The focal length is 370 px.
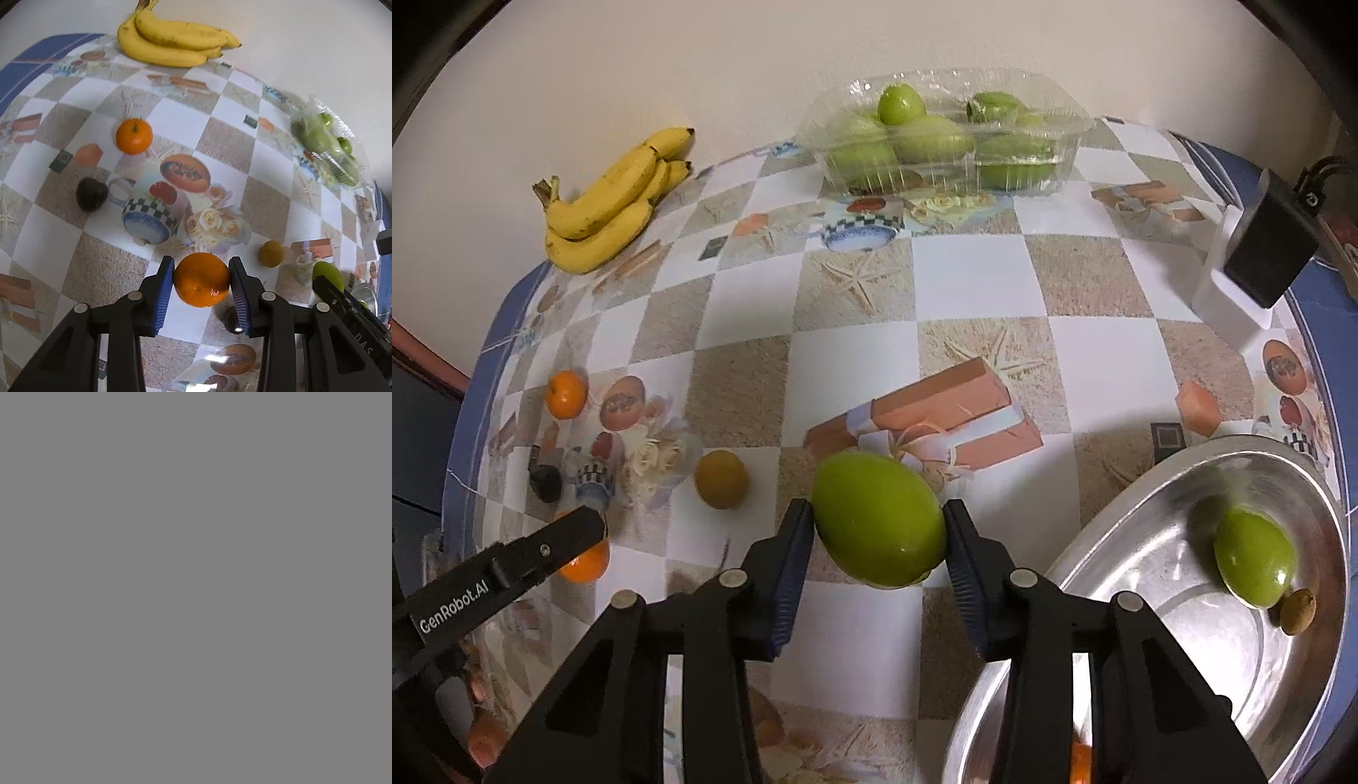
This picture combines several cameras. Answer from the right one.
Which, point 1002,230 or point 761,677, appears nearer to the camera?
point 761,677

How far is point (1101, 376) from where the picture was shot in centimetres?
15.0

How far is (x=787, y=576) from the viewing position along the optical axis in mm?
84

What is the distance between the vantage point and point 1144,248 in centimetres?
16.9

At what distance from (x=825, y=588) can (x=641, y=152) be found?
41.3 centimetres

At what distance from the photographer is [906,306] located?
184mm

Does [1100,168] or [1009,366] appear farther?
[1100,168]

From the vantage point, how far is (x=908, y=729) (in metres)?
0.114

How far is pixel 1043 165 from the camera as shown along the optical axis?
17.4 cm

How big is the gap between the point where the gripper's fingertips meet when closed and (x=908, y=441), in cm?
4.2

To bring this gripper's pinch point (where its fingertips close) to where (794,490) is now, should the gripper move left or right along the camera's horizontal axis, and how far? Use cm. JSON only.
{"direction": "left", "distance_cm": 3.7}

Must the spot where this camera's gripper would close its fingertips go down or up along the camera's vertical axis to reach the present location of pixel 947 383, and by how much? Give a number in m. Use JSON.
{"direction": "up", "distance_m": 0.051}

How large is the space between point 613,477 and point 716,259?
0.544ft

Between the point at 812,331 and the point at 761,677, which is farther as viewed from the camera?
the point at 812,331

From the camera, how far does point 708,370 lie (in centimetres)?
20.0

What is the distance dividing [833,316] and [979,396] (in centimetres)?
8.7

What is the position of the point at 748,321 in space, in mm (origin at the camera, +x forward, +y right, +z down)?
(204, -73, -55)

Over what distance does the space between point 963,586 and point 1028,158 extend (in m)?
0.225

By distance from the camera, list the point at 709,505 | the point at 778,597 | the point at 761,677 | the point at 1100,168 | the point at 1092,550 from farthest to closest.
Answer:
the point at 1100,168 > the point at 709,505 > the point at 761,677 > the point at 1092,550 > the point at 778,597

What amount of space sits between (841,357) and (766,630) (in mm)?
137

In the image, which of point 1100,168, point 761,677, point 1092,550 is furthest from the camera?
point 1100,168

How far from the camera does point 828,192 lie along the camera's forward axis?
0.784 ft

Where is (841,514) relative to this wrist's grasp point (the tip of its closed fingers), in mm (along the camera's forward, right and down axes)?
(-22, -11, -7)

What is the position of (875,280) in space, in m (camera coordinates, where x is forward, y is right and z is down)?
(0.194, 0.001, -0.073)

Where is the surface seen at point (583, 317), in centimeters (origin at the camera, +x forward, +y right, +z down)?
(26.6, -27.9, -9.4)

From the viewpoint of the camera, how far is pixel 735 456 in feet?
0.532

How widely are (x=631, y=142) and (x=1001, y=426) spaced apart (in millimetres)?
466
